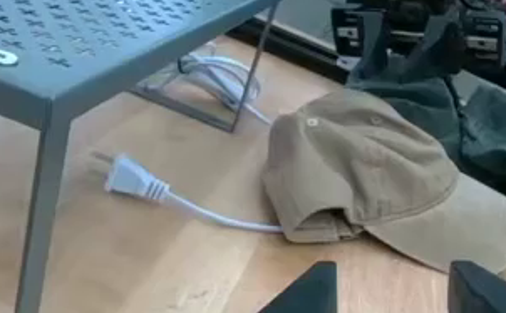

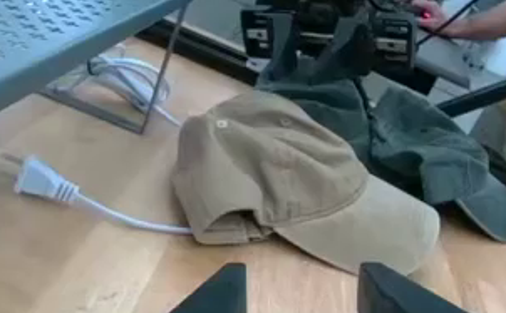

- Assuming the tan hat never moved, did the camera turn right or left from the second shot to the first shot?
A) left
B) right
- A
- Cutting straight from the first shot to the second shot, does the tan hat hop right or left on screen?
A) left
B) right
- A
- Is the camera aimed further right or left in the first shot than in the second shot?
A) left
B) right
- A
